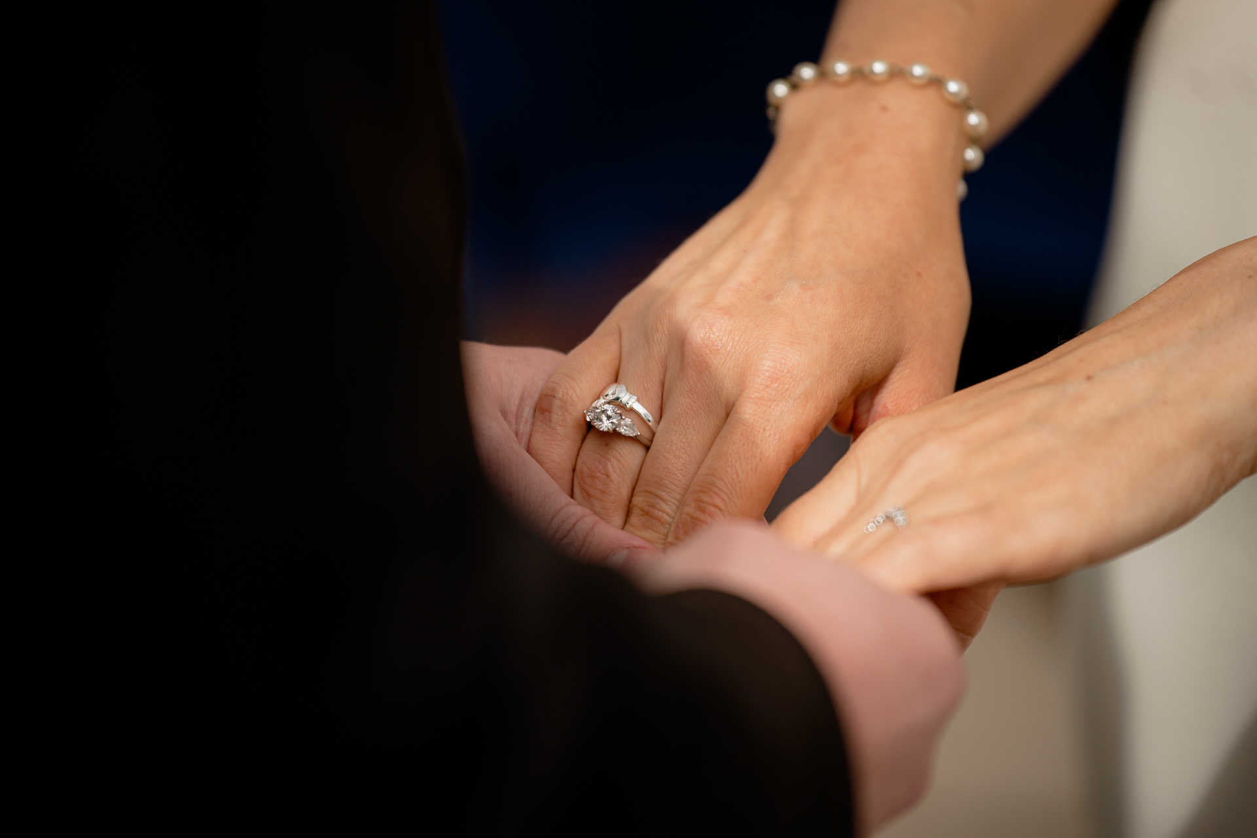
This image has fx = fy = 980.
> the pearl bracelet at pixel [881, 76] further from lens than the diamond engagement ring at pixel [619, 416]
yes
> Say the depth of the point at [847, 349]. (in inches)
9.8 inches
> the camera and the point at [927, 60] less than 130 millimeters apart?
no
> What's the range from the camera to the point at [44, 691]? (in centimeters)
11.2 centimeters
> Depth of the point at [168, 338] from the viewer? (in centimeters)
10.8 centimeters
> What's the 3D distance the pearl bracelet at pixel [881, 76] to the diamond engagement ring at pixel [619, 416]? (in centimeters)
13.8 centimeters
